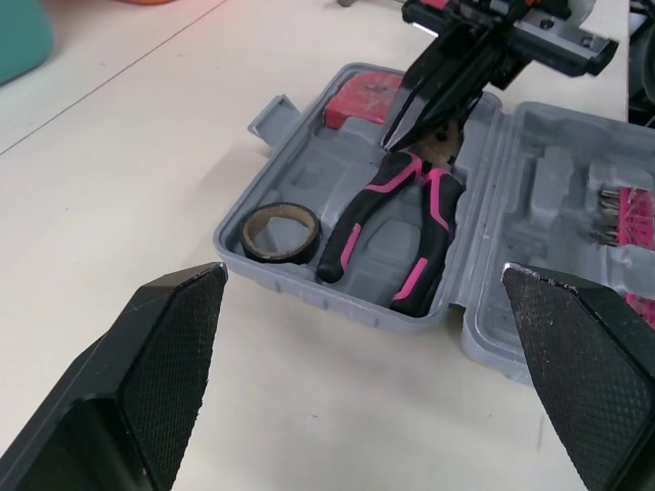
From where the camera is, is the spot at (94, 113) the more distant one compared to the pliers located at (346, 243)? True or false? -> True.
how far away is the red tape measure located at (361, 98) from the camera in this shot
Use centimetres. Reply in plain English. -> From where the picture was taken, the red tape measure located at (361, 98) is about 28.1 centimetres away.
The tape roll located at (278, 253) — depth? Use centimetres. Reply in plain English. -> Seen from the camera, the tape roll located at (278, 253) lies at a depth of 20.3 centimetres.
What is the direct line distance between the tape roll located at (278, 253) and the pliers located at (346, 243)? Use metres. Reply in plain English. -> The distance of the tape roll located at (278, 253) from the pliers located at (346, 243) is about 0.034 metres.
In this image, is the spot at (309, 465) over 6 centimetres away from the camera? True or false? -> True.
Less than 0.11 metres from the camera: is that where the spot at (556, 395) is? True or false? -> True.
